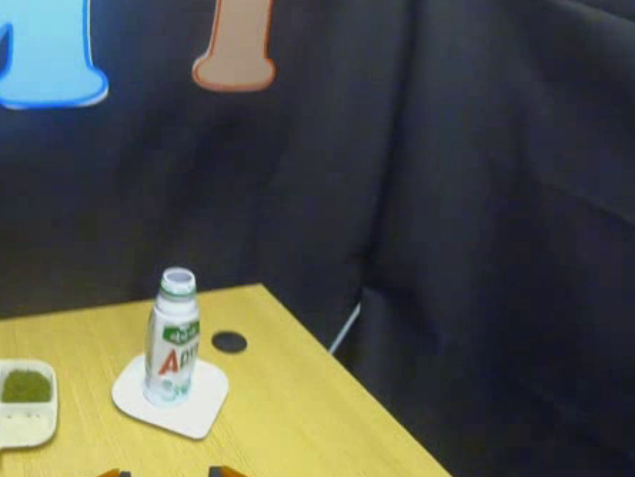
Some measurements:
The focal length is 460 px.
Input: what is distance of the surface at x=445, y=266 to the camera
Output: 850 millimeters.
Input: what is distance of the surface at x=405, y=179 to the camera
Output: 896 millimeters.
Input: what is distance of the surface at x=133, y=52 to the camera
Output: 569 millimeters.
